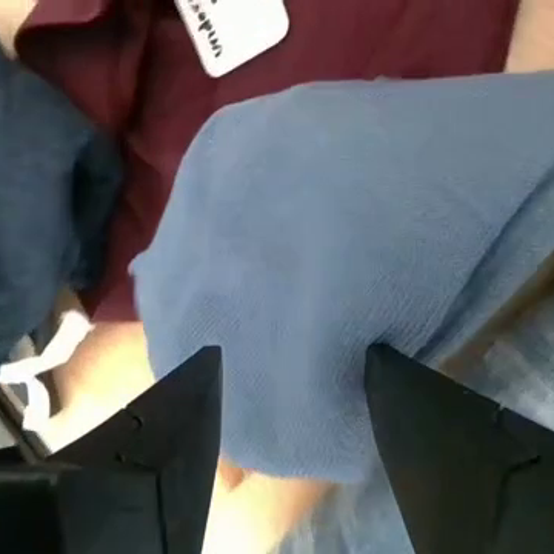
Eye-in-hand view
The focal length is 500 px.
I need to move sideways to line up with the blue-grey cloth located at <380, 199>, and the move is 19 millimetres right.
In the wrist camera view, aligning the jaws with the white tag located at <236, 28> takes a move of 13 millimetres left and 76 millimetres up.
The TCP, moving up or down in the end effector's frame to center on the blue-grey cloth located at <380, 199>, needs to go 34 millimetres up.
